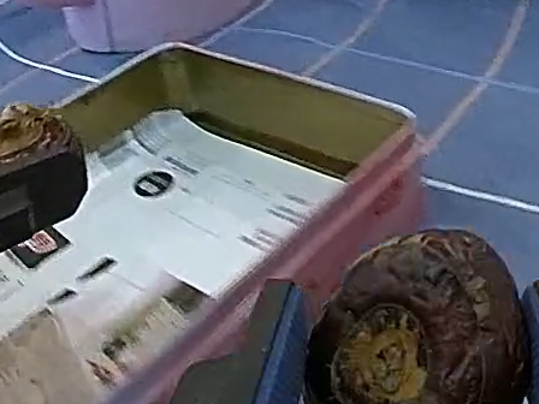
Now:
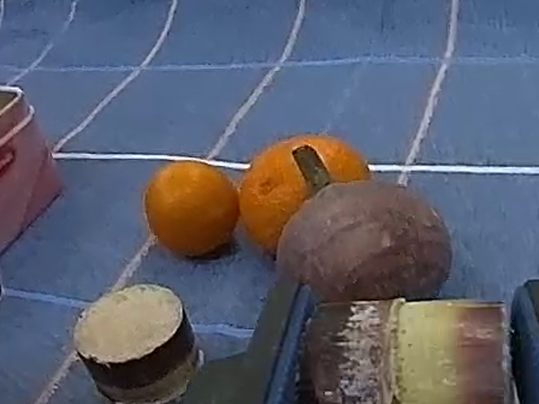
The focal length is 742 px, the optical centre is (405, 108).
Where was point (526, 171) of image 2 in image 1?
out of view
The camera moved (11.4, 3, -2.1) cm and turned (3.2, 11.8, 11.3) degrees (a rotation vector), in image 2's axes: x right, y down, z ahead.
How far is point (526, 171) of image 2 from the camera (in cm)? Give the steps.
Match in image 1: out of view, so can't triangulate
Estimated depth ~ 27.8 cm
